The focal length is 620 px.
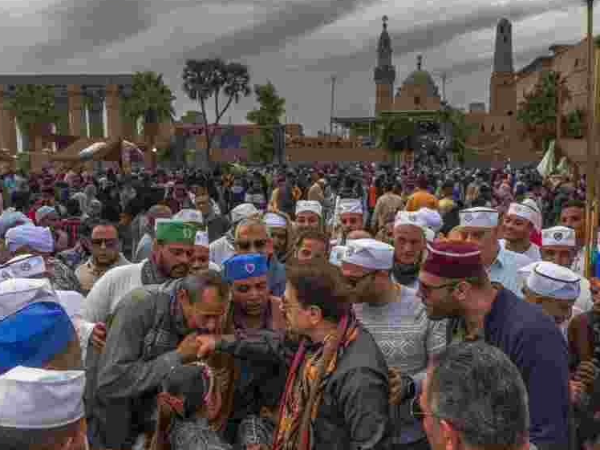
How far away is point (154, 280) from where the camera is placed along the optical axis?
14.9 ft

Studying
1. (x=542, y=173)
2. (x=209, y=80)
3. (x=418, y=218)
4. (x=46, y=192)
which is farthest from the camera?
(x=209, y=80)

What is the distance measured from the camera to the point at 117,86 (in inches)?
3154

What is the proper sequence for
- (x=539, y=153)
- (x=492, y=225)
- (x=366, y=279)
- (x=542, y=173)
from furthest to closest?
(x=539, y=153) → (x=542, y=173) → (x=492, y=225) → (x=366, y=279)

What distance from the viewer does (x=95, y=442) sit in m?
3.43

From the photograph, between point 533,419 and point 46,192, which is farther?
point 46,192

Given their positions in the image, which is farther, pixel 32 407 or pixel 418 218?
pixel 418 218

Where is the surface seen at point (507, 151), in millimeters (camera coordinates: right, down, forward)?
(25652, -9138, 75264)

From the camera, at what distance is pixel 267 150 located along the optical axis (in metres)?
66.0

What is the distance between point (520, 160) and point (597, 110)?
73910mm

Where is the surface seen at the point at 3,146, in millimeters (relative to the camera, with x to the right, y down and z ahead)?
(-37441, -9909, 80900)

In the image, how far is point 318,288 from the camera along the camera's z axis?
2.90m

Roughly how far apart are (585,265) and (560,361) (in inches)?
94.7

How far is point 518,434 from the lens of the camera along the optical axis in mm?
1692

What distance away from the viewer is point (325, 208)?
587 inches

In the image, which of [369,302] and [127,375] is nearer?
[127,375]

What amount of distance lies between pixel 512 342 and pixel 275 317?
4.82 ft

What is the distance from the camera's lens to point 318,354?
288 centimetres

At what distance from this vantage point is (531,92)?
191 feet

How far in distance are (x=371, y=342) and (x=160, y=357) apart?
102 centimetres

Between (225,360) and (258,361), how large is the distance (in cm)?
17

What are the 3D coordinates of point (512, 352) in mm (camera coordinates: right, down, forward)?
(984, 592, 2795)

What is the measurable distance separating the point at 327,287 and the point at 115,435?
53.7 inches
